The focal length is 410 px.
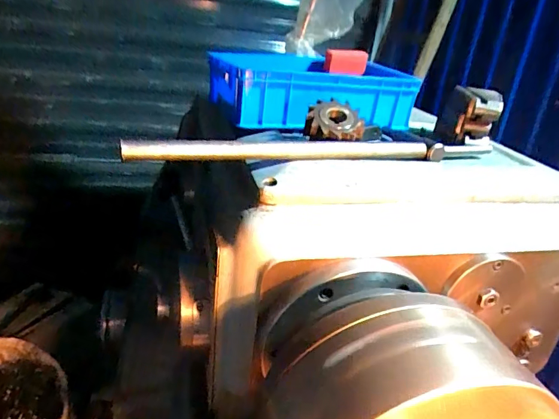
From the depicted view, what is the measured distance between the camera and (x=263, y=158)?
456mm

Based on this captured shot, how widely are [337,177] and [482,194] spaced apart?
17.7 centimetres

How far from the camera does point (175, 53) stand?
1466 mm

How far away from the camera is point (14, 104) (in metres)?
1.655

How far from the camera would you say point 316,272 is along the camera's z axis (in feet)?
1.372

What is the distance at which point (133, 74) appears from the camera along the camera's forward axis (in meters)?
1.605

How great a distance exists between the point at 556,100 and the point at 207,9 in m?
1.337

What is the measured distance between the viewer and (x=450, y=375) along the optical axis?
0.915 ft

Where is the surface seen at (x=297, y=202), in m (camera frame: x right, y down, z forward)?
(0.019, -0.007, 0.433)

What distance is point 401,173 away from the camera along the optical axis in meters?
0.485

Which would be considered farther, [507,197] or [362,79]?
[362,79]

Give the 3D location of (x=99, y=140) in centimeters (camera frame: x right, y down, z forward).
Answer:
(-73.3, -27.8, 166.9)

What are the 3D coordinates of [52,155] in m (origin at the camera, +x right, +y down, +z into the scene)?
(-0.937, -0.221, 1.699)

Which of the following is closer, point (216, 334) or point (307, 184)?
point (307, 184)

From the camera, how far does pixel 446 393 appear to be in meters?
0.270

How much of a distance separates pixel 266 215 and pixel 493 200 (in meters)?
0.274

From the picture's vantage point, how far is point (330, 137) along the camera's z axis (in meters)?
0.489

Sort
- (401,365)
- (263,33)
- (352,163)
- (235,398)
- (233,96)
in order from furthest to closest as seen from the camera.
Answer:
(263,33)
(233,96)
(235,398)
(352,163)
(401,365)

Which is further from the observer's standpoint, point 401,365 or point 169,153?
point 169,153

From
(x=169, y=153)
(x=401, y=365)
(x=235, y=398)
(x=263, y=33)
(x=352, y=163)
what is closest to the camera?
(x=401, y=365)

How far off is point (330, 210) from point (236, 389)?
264mm

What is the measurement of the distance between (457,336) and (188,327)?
34.7 cm

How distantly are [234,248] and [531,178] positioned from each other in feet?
1.249
